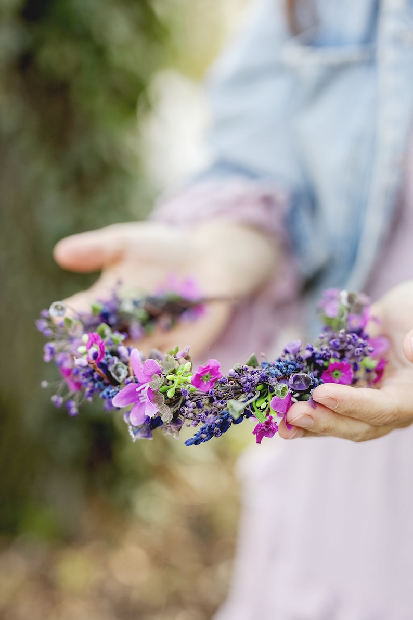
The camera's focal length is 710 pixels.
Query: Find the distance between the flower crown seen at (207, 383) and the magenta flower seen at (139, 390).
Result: 3.5cm
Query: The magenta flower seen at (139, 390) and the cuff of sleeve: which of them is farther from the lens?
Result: the cuff of sleeve
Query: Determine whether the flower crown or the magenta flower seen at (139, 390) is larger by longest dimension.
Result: the flower crown
